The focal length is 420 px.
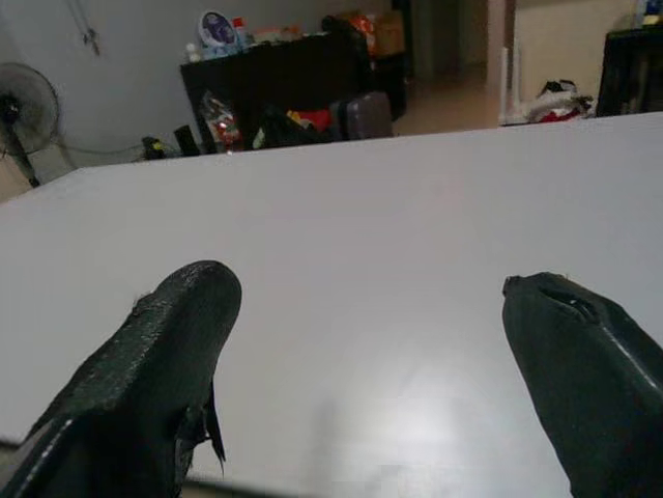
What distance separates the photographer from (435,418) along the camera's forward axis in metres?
0.226

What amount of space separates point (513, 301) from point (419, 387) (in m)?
0.163

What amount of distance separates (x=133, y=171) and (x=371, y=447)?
0.887m

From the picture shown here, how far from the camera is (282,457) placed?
0.737ft

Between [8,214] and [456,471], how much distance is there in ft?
3.329

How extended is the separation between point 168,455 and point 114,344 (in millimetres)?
19

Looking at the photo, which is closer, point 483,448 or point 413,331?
point 483,448

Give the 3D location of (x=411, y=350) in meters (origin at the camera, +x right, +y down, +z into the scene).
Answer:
(0.050, 0.066, 0.274)

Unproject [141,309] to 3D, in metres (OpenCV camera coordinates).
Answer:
(-0.036, 0.011, 0.077)

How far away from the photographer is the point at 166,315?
0.071 m

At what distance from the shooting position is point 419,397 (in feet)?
0.785

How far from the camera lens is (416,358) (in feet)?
0.873

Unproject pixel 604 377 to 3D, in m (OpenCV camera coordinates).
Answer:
(0.043, 0.021, 0.067)

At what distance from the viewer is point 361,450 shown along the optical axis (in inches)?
8.56

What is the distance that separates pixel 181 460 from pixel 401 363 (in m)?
0.210

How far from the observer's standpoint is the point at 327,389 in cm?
25.6

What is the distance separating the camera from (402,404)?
23.8 centimetres

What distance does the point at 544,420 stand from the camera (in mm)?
87
